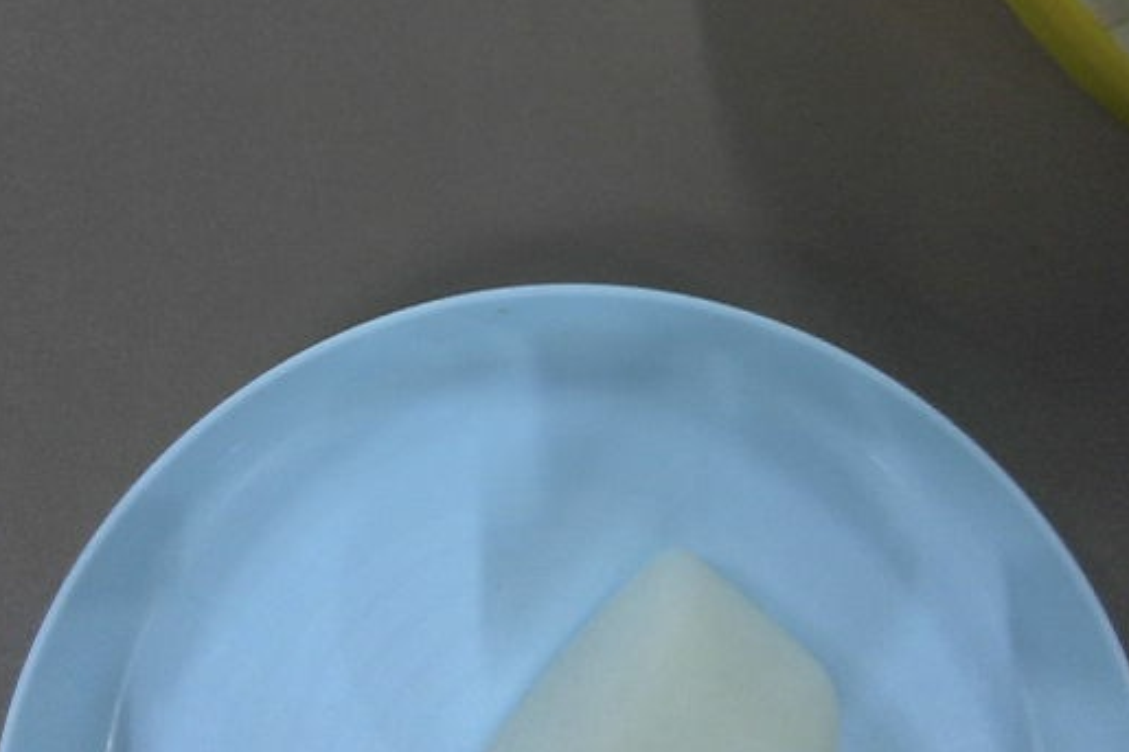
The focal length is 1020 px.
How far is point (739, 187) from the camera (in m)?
0.183
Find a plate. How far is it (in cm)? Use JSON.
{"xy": [360, 557], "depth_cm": 17.3}
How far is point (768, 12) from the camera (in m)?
0.185
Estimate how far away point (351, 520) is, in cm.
17.3
